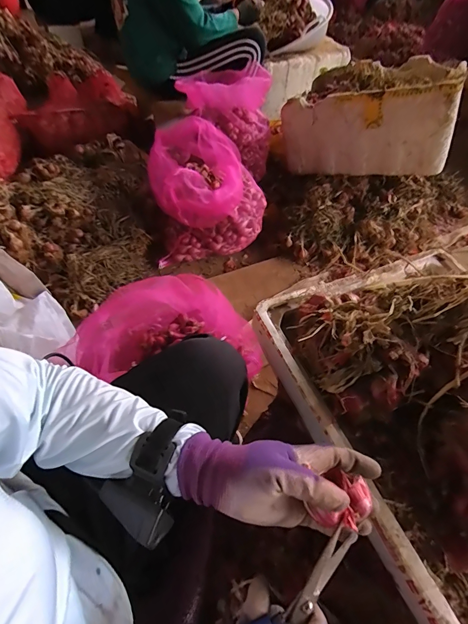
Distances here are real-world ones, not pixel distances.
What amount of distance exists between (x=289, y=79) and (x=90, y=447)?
1826 mm

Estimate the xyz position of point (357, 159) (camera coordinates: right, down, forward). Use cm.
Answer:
(47.2, -57.9, 128.3)

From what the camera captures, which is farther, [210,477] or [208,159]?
[208,159]

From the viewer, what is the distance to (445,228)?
1.330m

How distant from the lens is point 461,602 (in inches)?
14.07

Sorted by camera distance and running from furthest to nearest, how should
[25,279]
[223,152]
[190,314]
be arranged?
[223,152]
[25,279]
[190,314]

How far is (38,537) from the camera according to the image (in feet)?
0.764

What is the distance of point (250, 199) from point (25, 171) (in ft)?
2.479

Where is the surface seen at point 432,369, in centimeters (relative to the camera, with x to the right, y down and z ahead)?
(26.0, 7.5, 44.1)

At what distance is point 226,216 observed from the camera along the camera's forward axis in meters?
1.021

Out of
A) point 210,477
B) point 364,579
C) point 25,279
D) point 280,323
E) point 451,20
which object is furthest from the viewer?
point 451,20

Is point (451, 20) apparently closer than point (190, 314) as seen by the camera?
No

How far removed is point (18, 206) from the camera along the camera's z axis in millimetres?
996

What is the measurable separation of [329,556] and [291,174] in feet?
4.634

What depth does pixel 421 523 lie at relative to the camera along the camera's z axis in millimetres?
400

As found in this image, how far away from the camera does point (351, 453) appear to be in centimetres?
32.5

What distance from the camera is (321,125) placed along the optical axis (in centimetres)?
126.1

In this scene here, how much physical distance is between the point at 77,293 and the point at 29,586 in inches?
33.97

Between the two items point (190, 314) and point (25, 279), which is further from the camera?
point (25, 279)

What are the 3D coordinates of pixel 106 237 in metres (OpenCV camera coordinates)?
(-0.401, -0.234, 1.061)

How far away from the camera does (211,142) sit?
3.396 ft

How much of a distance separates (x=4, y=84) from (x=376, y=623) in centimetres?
185.6

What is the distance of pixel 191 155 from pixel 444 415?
1062mm
